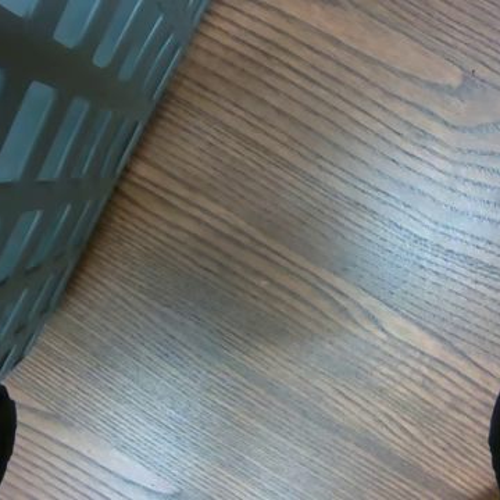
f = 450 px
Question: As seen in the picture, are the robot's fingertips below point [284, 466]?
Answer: No

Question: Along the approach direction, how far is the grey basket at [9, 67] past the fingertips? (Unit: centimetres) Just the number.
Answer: 2.8

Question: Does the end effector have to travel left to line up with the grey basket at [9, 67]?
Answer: Yes

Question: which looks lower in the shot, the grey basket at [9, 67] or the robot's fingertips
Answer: The robot's fingertips

